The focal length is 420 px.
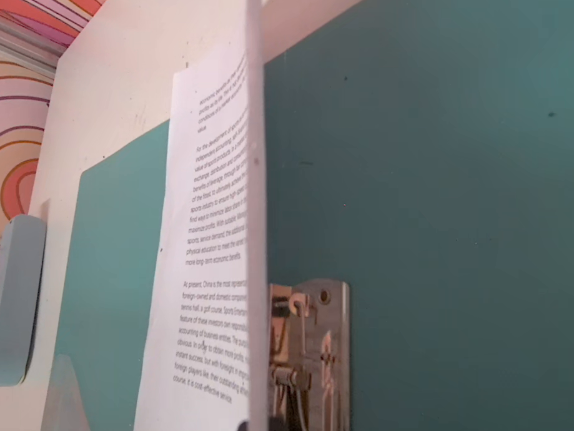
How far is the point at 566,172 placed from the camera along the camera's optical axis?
0.376 feet

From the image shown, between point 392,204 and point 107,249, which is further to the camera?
point 107,249

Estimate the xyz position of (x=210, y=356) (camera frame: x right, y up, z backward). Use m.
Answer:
(-0.037, -0.061, -0.195)

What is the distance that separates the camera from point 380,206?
0.495ft

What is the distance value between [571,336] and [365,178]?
2.98 inches

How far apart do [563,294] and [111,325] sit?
0.829ft

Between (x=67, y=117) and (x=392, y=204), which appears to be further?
(x=67, y=117)

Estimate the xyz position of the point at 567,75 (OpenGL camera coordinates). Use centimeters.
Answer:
(7.5, 3.6, -11.9)

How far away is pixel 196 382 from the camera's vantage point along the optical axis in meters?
0.198

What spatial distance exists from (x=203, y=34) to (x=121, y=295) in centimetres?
16.9

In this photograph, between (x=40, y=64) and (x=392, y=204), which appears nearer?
(x=392, y=204)

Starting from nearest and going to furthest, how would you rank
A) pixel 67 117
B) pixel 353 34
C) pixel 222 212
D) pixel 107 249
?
1. pixel 353 34
2. pixel 222 212
3. pixel 107 249
4. pixel 67 117

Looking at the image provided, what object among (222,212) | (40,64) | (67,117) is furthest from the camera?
(40,64)

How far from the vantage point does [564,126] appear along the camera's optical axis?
0.117 meters

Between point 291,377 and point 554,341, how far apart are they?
85 millimetres

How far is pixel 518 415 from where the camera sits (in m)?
0.111

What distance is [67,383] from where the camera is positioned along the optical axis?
0.302m

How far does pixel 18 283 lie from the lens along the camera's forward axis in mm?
381

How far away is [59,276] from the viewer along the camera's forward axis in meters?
0.364

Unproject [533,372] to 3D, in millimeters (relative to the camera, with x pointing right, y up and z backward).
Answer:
(61, -36, -111)

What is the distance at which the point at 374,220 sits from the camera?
0.151 meters

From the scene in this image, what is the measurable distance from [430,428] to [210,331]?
0.106m

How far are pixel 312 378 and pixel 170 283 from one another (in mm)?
110
